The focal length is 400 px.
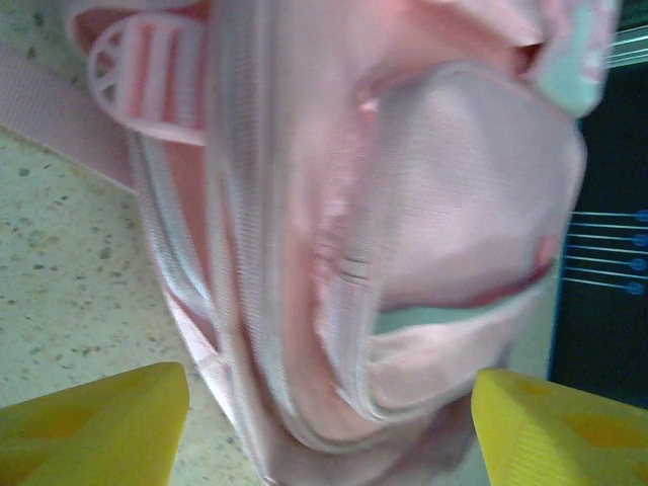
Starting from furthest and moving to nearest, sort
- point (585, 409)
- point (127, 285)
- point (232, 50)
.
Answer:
point (127, 285), point (232, 50), point (585, 409)

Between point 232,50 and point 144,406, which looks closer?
point 144,406

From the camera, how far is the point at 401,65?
132 mm

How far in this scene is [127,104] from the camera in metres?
0.109

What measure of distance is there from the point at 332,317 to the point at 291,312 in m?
0.015

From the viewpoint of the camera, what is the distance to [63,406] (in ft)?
0.234

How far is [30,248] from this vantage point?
138 mm

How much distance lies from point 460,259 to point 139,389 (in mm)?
121

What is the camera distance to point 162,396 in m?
0.081

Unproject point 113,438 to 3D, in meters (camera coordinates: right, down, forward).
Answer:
(-0.035, 0.032, 0.064)

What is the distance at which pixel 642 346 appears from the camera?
57.8 cm

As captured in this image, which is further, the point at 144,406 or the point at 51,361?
the point at 51,361

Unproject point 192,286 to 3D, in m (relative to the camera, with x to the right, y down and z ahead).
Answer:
(-0.044, 0.015, 0.133)

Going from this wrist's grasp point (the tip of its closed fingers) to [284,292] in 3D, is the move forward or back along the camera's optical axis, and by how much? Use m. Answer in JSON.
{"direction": "forward", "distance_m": 0.029}

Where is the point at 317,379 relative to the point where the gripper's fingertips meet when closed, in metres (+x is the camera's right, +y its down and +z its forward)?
(-0.004, 0.015, 0.048)

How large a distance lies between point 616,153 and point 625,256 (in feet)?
0.532

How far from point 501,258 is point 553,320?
1.733 ft

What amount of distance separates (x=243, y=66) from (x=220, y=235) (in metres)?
0.048

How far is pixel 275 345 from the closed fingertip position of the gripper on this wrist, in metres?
0.037

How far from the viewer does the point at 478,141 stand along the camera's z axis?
14.3 centimetres

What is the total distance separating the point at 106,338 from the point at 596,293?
69.9 cm

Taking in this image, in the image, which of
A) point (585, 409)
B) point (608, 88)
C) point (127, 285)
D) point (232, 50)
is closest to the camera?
point (585, 409)

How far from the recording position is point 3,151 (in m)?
0.130

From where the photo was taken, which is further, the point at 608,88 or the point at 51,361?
the point at 608,88

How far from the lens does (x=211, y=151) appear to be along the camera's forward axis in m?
0.114

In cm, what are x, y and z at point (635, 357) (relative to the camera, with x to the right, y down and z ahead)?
(46.6, 17.3, 58.3)

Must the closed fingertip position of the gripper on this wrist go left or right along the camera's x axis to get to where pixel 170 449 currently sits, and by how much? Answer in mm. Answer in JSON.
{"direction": "left", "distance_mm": 35}
